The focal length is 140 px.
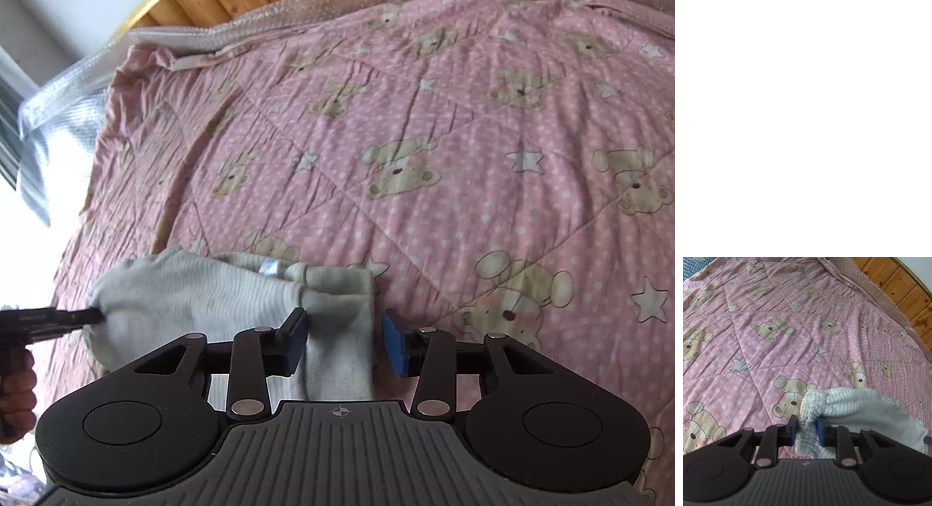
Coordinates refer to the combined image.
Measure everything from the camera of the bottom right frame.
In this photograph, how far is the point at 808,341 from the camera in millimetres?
229

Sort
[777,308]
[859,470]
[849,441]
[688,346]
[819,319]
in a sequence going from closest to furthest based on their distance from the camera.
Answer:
[859,470]
[849,441]
[688,346]
[777,308]
[819,319]

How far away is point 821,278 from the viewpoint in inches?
14.25

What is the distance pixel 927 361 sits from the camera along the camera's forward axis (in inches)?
19.23

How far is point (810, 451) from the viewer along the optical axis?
0.140 meters

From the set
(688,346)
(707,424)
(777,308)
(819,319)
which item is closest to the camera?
(707,424)

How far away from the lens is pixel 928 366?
0.462 m

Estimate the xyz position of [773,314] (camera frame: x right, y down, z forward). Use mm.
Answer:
(-59, -120, 231)

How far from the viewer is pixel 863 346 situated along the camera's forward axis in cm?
29.4

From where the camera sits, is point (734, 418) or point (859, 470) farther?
point (734, 418)

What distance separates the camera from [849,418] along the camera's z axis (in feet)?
0.523

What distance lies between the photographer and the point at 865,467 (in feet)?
0.171

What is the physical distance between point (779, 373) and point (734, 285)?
236 millimetres

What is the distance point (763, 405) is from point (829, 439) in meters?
0.093

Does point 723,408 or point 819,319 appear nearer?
point 723,408

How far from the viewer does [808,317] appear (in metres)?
0.263

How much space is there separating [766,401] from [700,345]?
4.97 inches

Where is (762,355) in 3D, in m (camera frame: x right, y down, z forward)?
(-0.061, -0.035, 0.186)

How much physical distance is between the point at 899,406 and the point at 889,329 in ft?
1.126

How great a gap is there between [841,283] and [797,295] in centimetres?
21.6

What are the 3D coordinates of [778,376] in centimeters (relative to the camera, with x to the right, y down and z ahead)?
(-3.7, -0.7, 18.3)

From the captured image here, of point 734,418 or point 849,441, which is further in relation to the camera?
point 734,418

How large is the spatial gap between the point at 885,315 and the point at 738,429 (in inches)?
22.01
